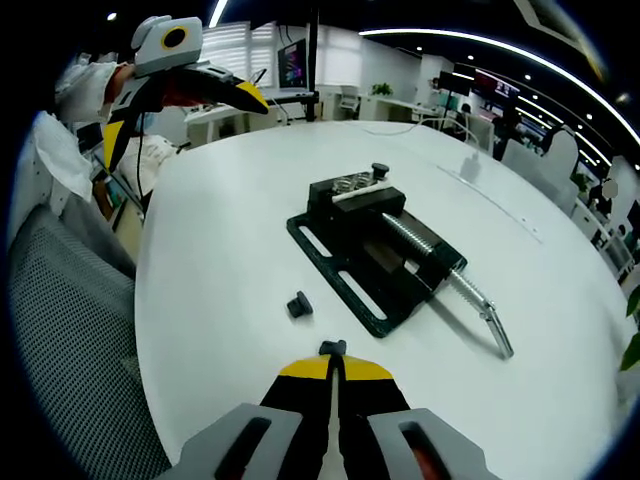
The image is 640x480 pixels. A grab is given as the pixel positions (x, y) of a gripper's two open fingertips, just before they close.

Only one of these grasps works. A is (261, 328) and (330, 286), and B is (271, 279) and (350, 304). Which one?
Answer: A

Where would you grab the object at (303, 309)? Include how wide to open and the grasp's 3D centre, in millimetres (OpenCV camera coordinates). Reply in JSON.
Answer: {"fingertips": [[273, 312], [326, 307]], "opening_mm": 40, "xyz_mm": [-22, 40, 152]}

